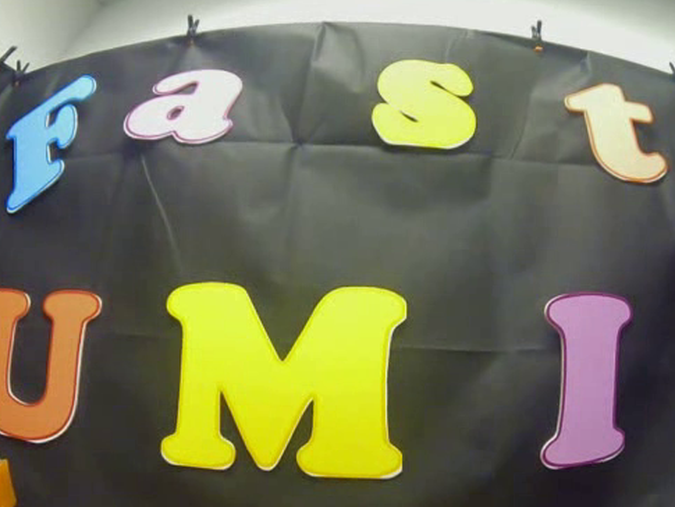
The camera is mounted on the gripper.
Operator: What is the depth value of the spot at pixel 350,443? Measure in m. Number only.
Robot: 0.554
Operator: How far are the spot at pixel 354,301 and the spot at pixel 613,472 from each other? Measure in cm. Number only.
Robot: 51.5
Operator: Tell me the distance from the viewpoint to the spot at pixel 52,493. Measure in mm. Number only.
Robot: 532
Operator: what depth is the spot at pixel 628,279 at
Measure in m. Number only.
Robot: 0.640
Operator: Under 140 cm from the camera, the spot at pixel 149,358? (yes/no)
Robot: yes
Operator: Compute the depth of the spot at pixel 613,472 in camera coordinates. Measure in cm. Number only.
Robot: 51.8
